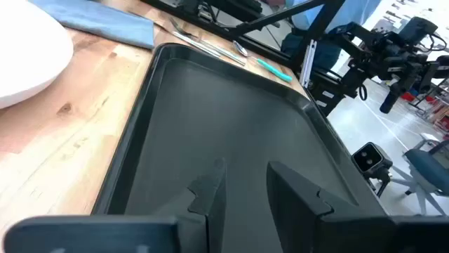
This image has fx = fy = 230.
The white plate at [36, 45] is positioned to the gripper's left.
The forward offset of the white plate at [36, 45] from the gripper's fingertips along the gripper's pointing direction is 8.3 in.
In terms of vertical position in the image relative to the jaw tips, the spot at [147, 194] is further down.
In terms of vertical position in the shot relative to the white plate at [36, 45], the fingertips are further down.
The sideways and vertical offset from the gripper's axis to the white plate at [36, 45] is 10.0 in to the left and 2.3 in up.
